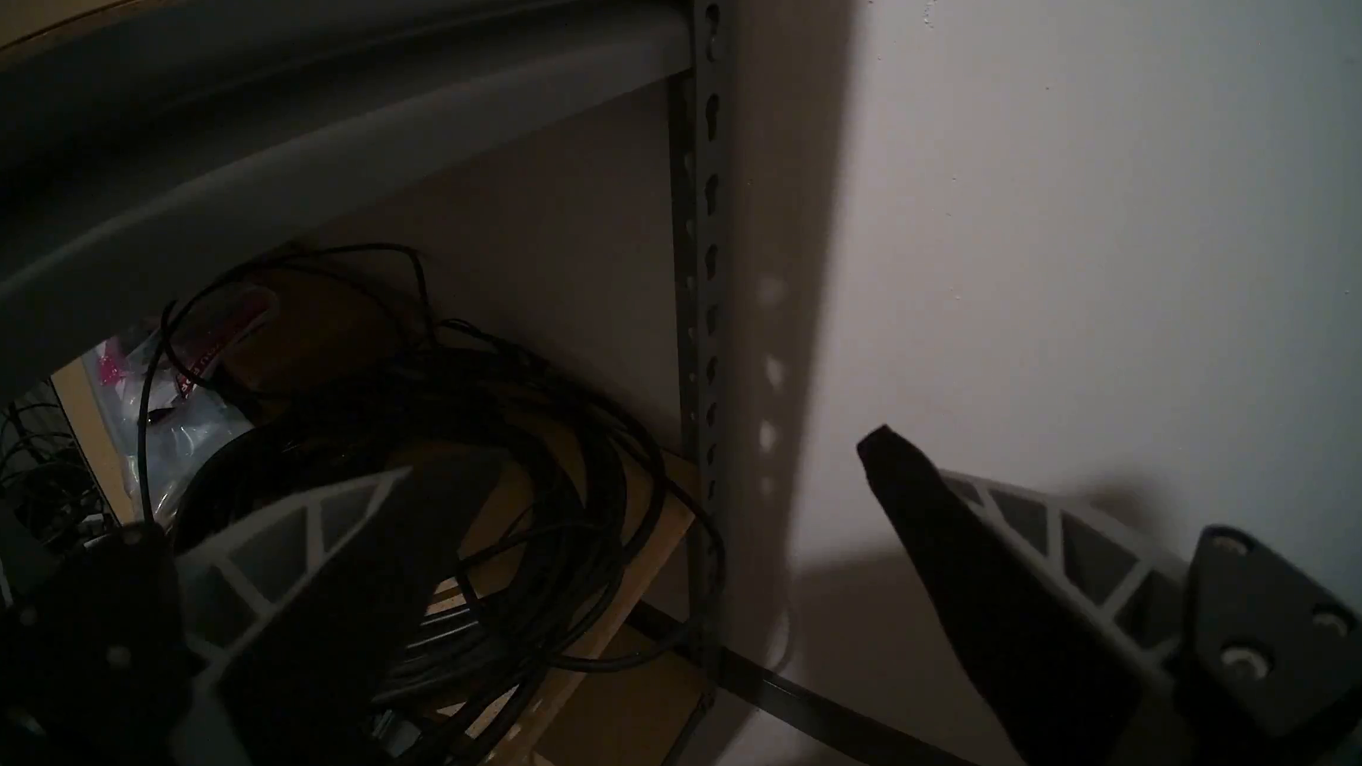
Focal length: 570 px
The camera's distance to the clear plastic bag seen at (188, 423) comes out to 17.2 inches.
